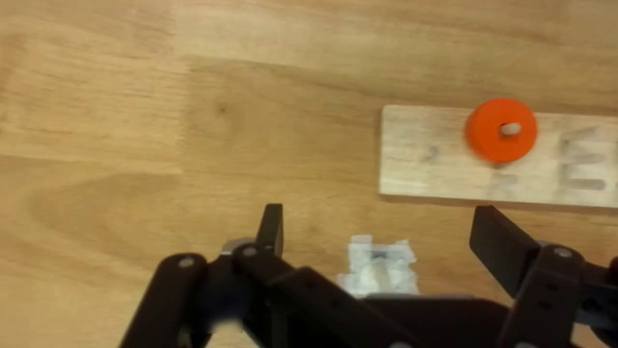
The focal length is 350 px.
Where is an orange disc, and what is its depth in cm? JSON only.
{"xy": [500, 143], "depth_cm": 20.1}
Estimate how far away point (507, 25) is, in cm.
22.1
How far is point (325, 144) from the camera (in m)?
0.220
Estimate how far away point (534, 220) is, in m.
0.219
